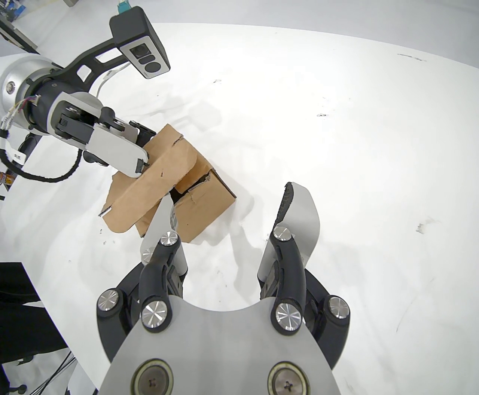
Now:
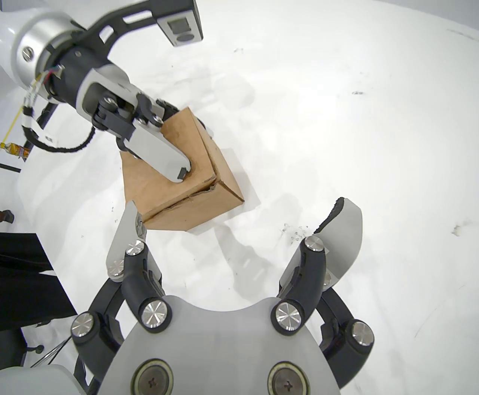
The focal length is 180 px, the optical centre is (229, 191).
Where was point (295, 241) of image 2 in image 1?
hidden
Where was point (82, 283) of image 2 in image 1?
[69, 310]
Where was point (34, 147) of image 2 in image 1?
[17, 176]
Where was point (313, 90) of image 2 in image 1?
[284, 114]
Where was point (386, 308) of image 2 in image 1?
[366, 305]
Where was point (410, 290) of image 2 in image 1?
[386, 286]
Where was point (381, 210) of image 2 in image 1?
[351, 215]
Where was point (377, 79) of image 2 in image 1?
[339, 102]
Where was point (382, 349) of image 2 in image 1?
[367, 347]
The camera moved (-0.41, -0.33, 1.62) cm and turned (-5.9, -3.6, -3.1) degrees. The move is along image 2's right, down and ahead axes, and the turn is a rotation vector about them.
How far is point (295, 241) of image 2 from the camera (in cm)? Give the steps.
Match in image 1: hidden, so can't triangulate
Depth ≈ 17.7 cm
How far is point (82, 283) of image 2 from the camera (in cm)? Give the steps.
Match in image 1: (69, 310)
Lens distortion: too large to triangulate
Depth ≈ 26.3 cm
